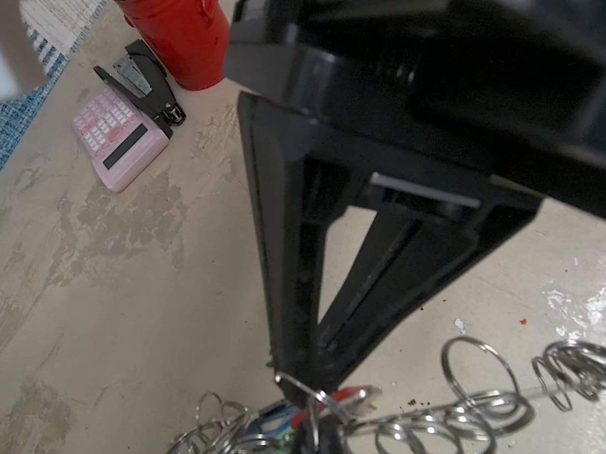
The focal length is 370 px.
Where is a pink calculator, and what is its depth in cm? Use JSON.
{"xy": [121, 139], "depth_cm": 42.9}
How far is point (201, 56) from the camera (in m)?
0.412
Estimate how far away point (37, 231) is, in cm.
43.5
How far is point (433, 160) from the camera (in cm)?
6.7
